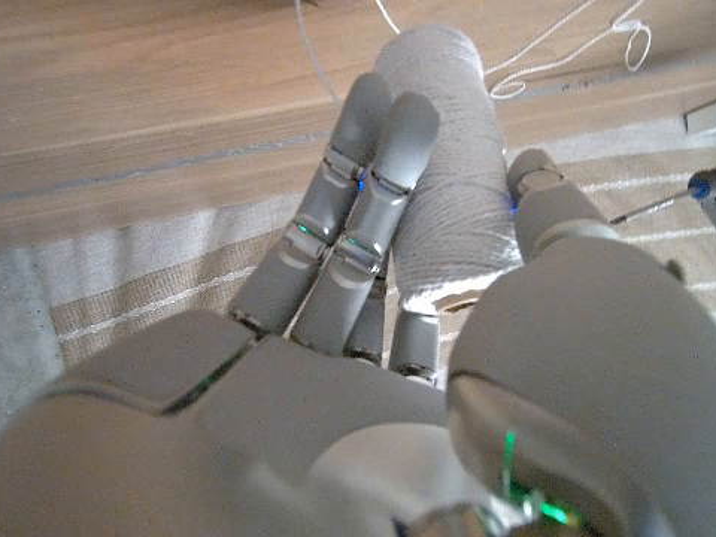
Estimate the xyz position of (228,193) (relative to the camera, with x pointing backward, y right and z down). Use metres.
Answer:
(-0.539, -0.199, -0.109)

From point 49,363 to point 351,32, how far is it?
74.1cm

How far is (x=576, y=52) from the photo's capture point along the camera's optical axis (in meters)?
0.288

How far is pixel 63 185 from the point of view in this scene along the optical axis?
377 mm

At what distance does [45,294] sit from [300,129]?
0.588 metres

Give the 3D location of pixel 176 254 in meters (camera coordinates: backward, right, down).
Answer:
(-0.622, -0.322, -0.023)

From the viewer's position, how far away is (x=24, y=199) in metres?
0.395

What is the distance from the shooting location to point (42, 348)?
0.625 m

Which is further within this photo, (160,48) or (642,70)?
(642,70)

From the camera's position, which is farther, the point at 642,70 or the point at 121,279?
the point at 121,279

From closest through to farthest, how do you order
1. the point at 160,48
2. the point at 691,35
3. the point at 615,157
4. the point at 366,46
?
the point at 160,48 < the point at 366,46 < the point at 691,35 < the point at 615,157

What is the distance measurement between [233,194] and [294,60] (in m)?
0.360

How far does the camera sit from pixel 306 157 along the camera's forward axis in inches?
17.21

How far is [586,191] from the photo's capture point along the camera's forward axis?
61.9cm

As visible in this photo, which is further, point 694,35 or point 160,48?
point 694,35

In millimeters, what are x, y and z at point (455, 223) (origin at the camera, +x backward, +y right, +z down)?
(-102, 31, -13)

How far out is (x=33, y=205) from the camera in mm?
419

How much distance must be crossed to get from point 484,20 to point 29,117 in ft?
1.023

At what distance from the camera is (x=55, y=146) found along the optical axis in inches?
11.40

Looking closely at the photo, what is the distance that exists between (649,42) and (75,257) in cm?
85.2

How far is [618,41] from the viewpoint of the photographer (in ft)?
0.918

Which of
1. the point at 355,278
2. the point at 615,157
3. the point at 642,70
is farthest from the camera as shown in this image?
the point at 615,157

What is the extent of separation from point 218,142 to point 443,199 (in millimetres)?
301
